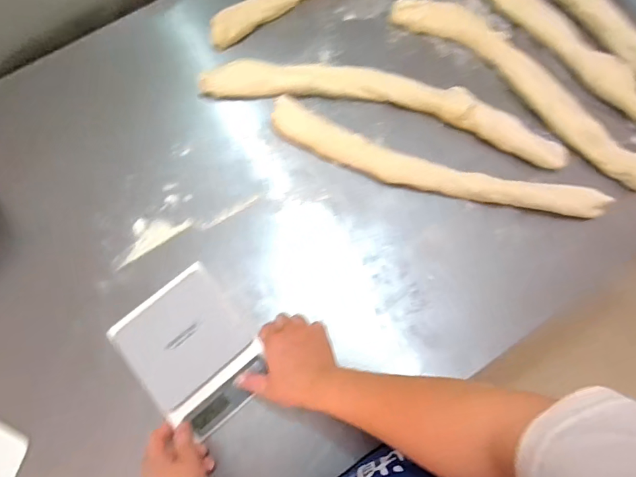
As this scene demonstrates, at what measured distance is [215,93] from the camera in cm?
68.5

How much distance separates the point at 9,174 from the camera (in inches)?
33.09

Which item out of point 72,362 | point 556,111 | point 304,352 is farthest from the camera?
point 556,111

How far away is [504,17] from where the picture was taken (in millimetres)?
755

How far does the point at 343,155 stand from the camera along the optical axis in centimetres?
66.4

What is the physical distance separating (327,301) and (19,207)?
2.128ft

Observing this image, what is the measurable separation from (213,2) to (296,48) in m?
0.196

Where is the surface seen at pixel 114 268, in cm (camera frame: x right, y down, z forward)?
(-28.9, 4.3, 62.9)

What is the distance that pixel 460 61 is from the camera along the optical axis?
0.719 meters

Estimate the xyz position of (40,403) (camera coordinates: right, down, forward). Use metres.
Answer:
(-0.363, 0.217, 0.579)

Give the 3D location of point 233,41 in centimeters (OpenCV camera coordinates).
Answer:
(-14.0, -32.6, 73.1)

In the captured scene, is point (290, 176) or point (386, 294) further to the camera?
point (290, 176)

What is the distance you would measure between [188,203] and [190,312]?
176 mm

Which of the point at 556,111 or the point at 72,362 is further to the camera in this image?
the point at 556,111

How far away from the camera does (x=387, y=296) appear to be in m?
0.611

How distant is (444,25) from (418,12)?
49mm

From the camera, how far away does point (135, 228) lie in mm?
646

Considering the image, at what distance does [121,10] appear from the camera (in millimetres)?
792

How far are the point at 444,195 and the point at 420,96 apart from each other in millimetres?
163

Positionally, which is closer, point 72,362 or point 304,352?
point 304,352

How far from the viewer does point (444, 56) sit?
28.43 inches

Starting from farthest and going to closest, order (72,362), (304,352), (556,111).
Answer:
(556,111)
(72,362)
(304,352)

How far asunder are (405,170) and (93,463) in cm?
57.0
